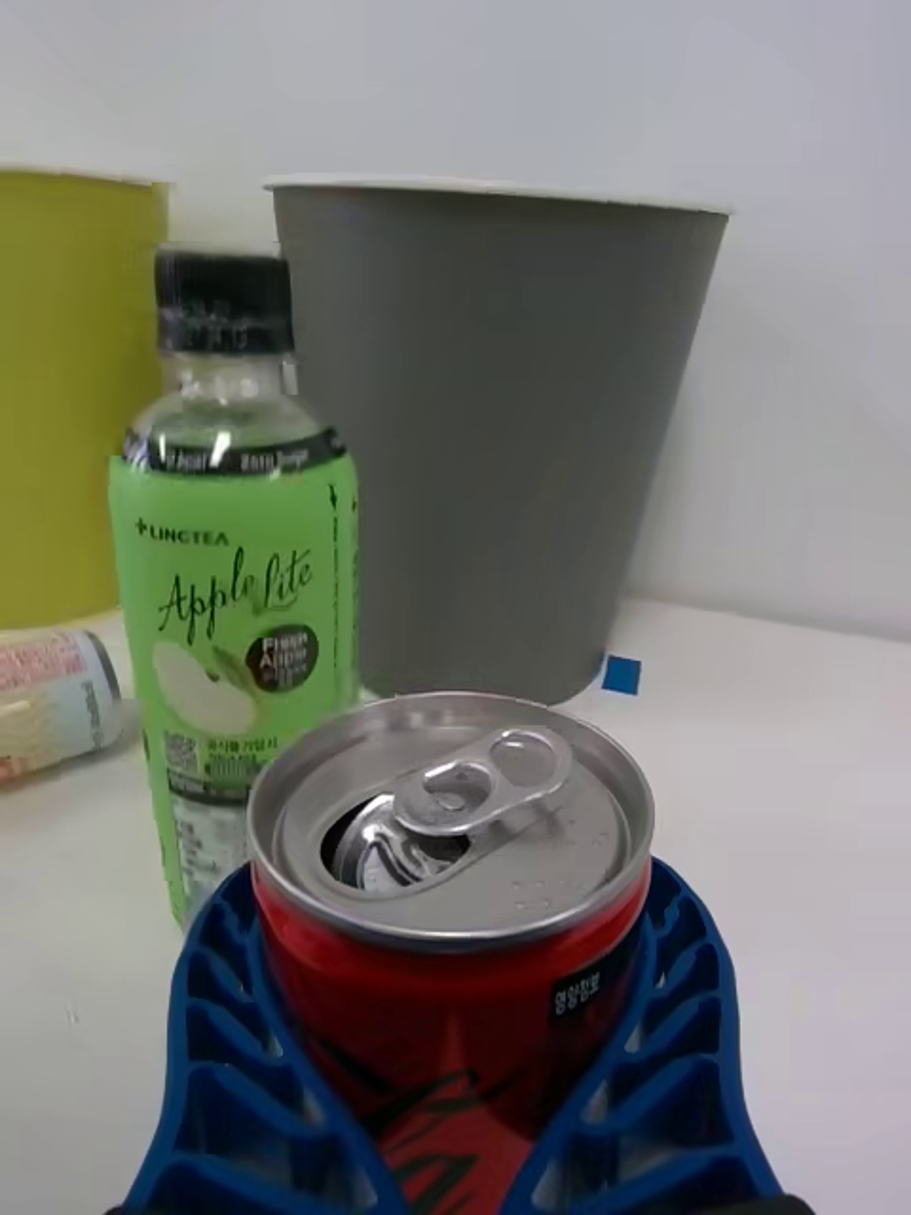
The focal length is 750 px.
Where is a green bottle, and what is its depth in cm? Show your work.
Location: (238, 646)
Edges: (121, 595), (355, 569)
Span in pixels = √((355 − 121)² + (595 − 569)²) = 235 px
Real span ≈ 5.8 cm
Distance from the camera = focal length × real span ÷ span in pixels = 750 × 5.8 ÷ 235 = 18.5 cm
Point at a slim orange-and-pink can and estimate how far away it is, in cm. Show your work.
Location: (48, 707)
Edges: (63, 629), (63, 762)
Span in pixels = 762 − 629 = 133 px
Real span ≈ 5.5 cm
Distance from the camera = focal length × real span ÷ span in pixels = 750 × 5.5 ÷ 133 = 31.0 cm
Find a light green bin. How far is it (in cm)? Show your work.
Location: (67, 378)
Edges: (83, 177), (83, 617)
Span in pixels = 617 − 177 = 440 px
Real span ≈ 22.7 cm
Distance from the camera = focal length × real span ÷ span in pixels = 750 × 22.7 ÷ 440 = 38.7 cm
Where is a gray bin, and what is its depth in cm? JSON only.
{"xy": [511, 437], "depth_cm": 29.2}
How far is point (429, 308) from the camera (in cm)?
26.7
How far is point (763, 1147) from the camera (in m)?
0.20
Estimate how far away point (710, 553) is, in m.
0.48
